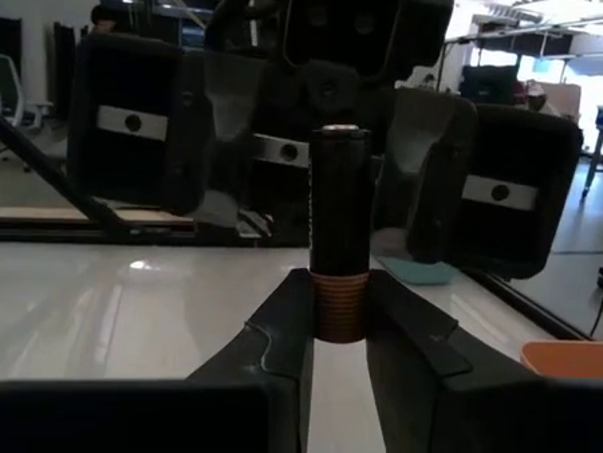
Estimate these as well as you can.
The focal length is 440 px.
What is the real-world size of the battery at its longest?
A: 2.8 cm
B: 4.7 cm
B
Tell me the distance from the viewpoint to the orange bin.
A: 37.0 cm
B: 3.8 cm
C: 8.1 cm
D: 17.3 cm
A
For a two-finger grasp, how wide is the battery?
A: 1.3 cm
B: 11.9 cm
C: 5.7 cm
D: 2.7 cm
A
